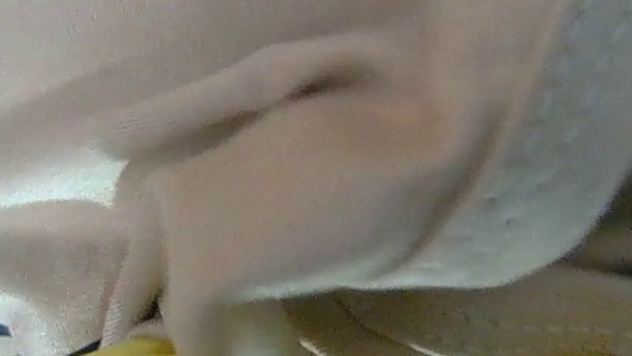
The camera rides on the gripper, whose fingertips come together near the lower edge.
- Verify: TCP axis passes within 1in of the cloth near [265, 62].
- No.
